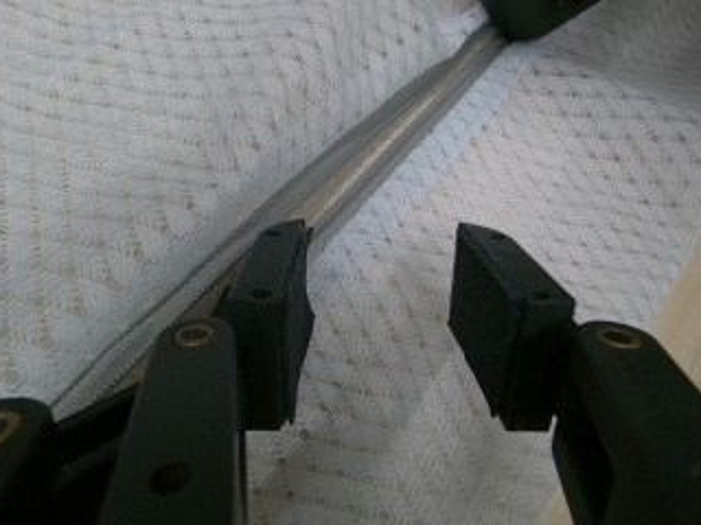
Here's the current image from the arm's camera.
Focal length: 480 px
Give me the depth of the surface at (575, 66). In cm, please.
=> 15.5 cm
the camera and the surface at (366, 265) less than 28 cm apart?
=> Yes
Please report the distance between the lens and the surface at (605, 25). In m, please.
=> 0.167 m
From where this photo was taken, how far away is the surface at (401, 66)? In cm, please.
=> 13.5 cm
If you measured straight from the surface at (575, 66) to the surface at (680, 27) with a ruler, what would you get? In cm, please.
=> 6.0 cm
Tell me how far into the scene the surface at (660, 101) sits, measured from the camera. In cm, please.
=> 15.7 cm
